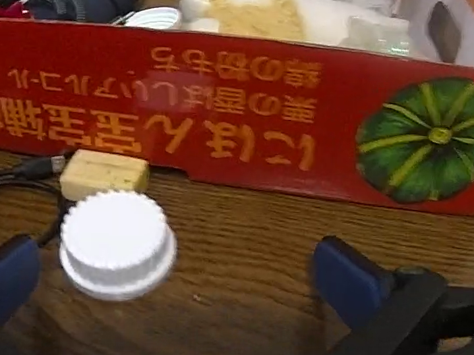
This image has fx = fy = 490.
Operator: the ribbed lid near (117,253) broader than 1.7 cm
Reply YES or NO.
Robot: YES
